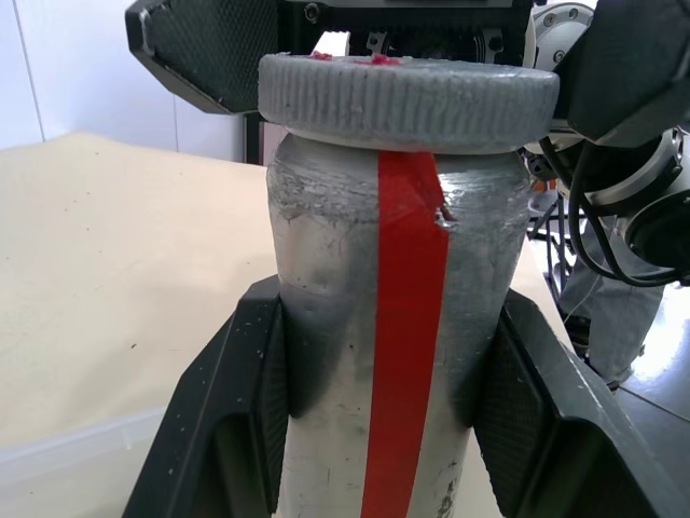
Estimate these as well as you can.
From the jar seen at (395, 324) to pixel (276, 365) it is 0.9 inches.
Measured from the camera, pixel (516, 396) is 2.6 inches away.
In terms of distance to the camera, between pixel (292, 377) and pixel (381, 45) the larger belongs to pixel (381, 45).
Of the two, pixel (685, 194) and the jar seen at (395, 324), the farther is pixel (685, 194).
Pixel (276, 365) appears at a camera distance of 2.8 inches.
